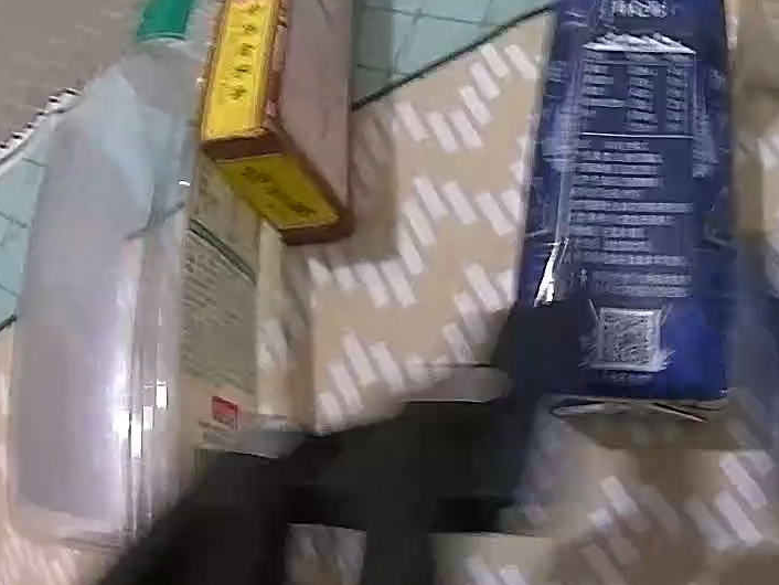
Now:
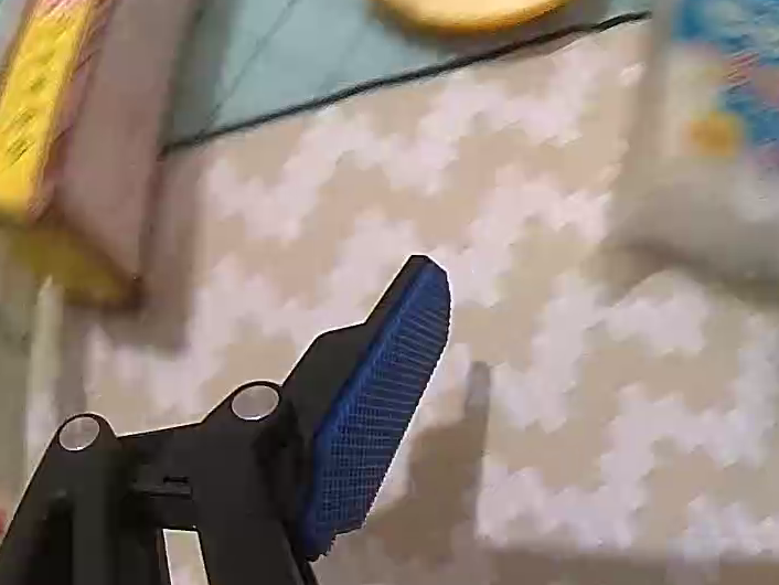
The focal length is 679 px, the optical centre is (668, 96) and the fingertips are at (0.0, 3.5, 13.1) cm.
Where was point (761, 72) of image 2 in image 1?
out of view
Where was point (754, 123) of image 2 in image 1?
out of view
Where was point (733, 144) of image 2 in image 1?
out of view
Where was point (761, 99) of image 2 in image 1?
out of view
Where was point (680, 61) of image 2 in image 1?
out of view
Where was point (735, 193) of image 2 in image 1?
out of view
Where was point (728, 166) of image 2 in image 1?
out of view
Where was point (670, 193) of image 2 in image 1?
[776, 28]
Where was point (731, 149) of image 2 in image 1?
out of view
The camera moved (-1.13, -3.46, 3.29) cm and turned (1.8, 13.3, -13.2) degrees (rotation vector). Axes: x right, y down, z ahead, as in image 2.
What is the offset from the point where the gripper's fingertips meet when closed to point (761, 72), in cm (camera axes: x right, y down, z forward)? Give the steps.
Match in image 1: out of view, so can't triangulate
Depth ≈ 19.3 cm
Right of the camera = (x − centre x) × depth / focal length = (761 − 668) × 19.3 / 679 = 2.6 cm
Down from the camera = (y − centre y) × depth / focal length = (72 − 96) × 19.3 / 679 = -0.7 cm
Offset = (right, down, depth) − fingertips = (2.6, -0.7, 19.3) − (0.0, 3.5, 13.1) = (2.6, -4.2, 6.2) cm
Between the fingers? no
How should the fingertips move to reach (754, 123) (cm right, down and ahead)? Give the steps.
Match in image 1: out of view, so can't triangulate
Depth ≈ 18.0 cm
Right of the camera = (x − centre x) × depth / focal length = (754 − 668) × 18.0 / 679 = 2.3 cm
Down from the camera = (y − centre y) × depth / focal length = (123 − 96) × 18.0 / 679 = 0.7 cm
Offset = (right, down, depth) − fingertips = (2.3, 0.7, 18.0) − (0.0, 3.5, 13.1) = (2.3, -2.8, 4.9) cm
Between the fingers? no
